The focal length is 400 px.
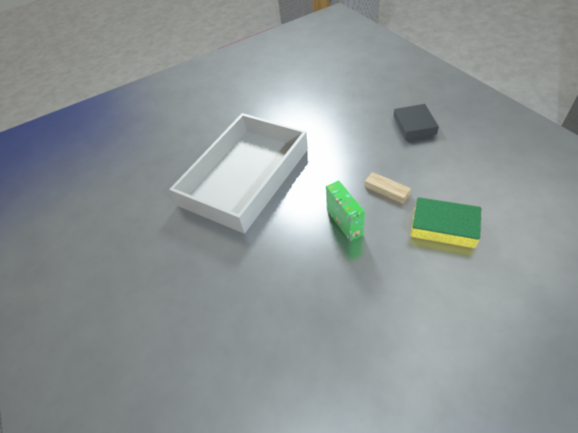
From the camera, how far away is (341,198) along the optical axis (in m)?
0.71

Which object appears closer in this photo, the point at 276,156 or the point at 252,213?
the point at 252,213

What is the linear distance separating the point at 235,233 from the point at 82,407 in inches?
14.58

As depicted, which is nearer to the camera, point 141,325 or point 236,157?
point 141,325

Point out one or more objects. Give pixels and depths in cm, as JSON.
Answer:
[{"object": "box", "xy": [415, 121], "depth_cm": 88.7}, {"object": "bin", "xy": [240, 171], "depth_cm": 87.5}, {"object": "block", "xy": [387, 187], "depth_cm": 78.0}, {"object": "sponge", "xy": [446, 222], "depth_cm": 69.6}]

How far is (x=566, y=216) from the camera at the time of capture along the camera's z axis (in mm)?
714

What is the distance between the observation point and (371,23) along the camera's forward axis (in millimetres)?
1235

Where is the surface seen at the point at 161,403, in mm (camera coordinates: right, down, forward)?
(-188, 275, 587)

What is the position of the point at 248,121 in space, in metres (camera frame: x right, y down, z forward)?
(-0.095, -0.222, 0.931)

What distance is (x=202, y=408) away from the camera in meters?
0.57

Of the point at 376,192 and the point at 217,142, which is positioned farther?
the point at 217,142

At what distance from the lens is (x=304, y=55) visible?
115.7cm

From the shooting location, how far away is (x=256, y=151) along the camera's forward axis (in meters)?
0.91

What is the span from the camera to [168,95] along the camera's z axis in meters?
1.10

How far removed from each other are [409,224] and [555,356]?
29.9 centimetres

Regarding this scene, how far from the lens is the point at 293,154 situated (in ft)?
2.77

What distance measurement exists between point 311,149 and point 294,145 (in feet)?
0.24

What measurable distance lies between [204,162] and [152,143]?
0.20 meters
